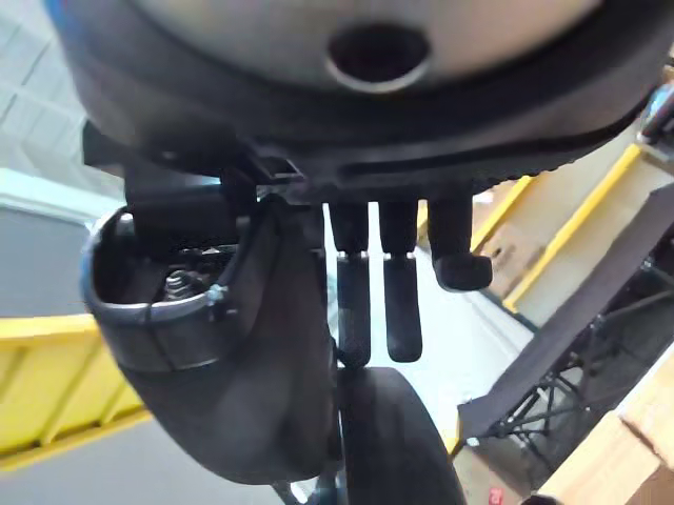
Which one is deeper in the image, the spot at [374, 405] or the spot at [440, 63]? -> the spot at [374, 405]
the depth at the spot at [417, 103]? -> 50 millimetres
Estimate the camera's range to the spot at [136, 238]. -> 61 millimetres
